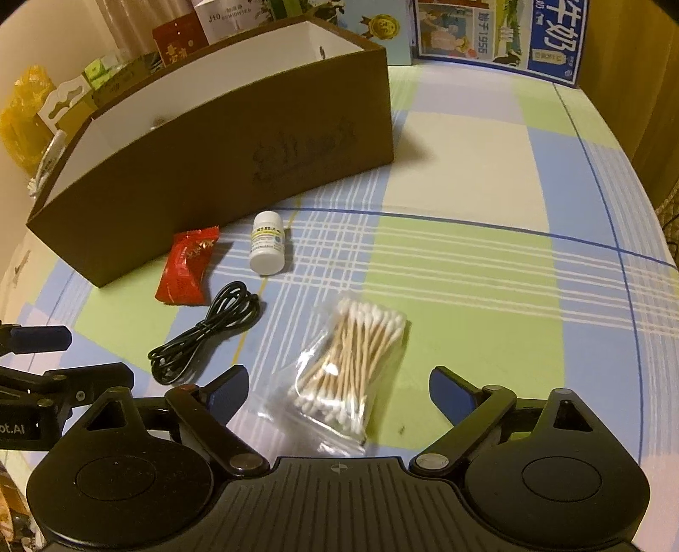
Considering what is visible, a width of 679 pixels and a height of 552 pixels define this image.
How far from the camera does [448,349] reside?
19.1cm

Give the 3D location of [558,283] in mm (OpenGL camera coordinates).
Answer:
(165, 8, -198)

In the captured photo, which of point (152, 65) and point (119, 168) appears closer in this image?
point (119, 168)

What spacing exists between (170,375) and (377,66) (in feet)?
0.90

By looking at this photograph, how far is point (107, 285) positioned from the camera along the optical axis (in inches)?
10.80

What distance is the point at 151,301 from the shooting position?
25.1 cm

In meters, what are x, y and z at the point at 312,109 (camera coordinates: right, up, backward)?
(-0.020, 0.139, -0.212)

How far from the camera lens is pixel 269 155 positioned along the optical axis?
0.771ft

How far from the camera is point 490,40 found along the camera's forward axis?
33.3 cm

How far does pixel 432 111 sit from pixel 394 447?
0.35 meters

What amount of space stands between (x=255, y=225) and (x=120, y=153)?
126mm

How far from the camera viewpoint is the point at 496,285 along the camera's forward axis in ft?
0.68

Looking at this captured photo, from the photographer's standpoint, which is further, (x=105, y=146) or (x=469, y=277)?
(x=105, y=146)

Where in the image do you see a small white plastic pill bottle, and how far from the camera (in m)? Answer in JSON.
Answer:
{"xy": [268, 246], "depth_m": 0.226}

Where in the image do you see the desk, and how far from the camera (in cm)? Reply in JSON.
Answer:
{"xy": [487, 275], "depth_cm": 21.2}

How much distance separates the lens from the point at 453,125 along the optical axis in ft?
1.00

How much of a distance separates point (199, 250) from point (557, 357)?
0.28m

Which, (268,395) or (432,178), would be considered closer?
(268,395)

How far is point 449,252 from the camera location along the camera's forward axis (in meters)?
0.23
